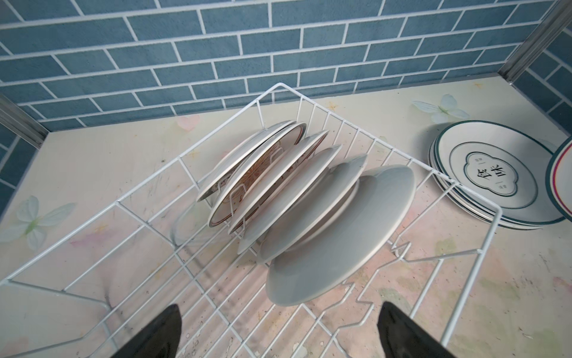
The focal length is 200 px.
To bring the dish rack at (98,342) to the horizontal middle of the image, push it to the right.
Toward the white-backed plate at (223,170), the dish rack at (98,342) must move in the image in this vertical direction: up.
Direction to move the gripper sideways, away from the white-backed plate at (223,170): right.
